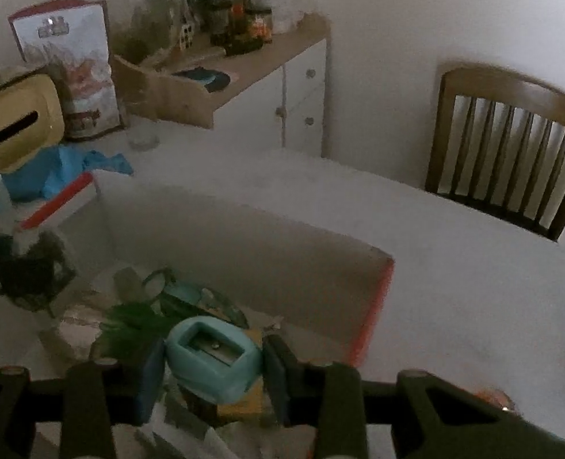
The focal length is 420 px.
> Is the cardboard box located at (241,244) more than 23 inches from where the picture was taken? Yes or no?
no
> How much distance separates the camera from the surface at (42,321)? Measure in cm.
33.5 centimeters
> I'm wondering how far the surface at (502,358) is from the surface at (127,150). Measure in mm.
546 millimeters
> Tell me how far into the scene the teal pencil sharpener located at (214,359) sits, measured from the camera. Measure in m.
0.130 meters
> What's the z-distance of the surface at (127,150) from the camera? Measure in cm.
59.0 centimeters
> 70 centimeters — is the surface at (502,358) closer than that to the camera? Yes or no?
yes
